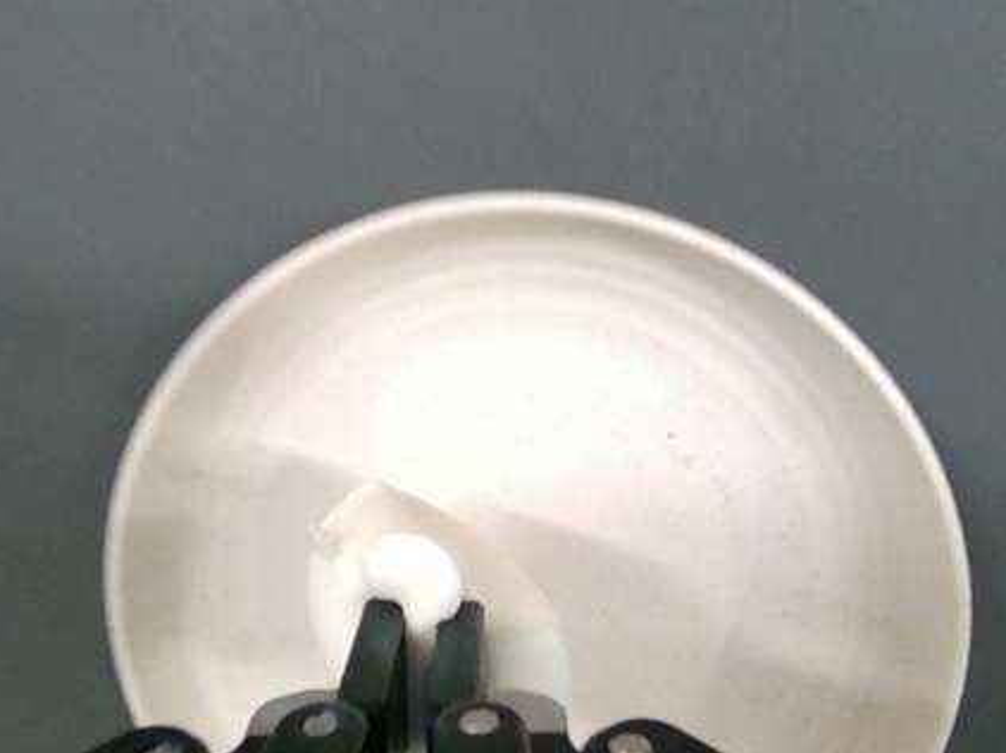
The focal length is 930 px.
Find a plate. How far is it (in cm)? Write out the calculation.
Location: (580, 372)
Edges: (131, 439), (963, 549)
Size in the image = √((963 - 131)² + (549 - 439)²) = 839 px
Actual size ≈ 19.6 cm
Depth = focal length · actual size / size in the image = 930 · 19.6 / 839 = 21.7 cm
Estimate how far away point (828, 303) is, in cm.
21.8
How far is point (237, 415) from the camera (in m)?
0.219
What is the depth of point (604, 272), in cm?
21.5
